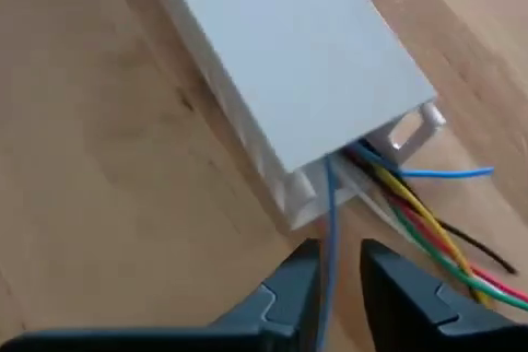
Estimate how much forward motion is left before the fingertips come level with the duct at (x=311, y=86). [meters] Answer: Around 0.022 meters
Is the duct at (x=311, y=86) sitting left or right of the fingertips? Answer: Left
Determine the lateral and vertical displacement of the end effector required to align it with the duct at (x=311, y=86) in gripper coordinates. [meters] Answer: Left: 0.010 meters, up: 0.048 meters
